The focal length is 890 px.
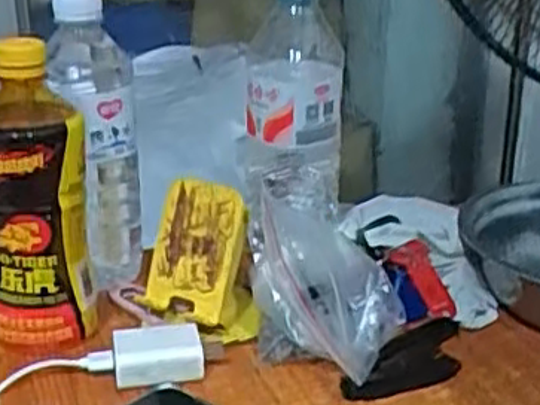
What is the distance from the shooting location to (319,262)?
594 mm

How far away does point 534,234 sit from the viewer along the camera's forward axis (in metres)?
0.68

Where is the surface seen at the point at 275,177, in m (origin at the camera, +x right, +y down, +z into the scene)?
(0.004, -0.018, 0.668)

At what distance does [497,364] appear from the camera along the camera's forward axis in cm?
55.9

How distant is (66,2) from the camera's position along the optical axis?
1.869ft

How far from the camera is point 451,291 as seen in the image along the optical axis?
61.4 centimetres

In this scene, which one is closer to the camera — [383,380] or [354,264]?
[383,380]

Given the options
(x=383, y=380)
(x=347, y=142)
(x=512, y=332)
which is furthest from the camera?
(x=347, y=142)

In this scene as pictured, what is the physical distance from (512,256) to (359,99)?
1.15 metres

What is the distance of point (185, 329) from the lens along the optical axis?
0.56 meters

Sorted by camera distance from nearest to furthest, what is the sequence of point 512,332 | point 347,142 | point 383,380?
point 383,380 → point 512,332 → point 347,142

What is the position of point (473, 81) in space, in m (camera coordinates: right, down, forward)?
(0.360, -0.214, 1.580)

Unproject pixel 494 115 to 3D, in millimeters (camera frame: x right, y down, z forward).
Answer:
(385, -149, 1532)

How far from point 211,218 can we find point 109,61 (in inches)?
5.11

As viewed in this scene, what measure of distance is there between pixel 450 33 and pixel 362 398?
1.20 m

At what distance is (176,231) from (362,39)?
3.866 ft

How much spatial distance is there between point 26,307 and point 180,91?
619mm

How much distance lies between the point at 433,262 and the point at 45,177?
268 millimetres

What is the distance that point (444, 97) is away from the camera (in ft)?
5.58

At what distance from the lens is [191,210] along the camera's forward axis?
585 millimetres

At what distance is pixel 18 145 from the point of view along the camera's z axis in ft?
1.67

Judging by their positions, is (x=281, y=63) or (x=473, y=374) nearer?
(x=473, y=374)

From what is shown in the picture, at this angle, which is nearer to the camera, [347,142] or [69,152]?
[69,152]
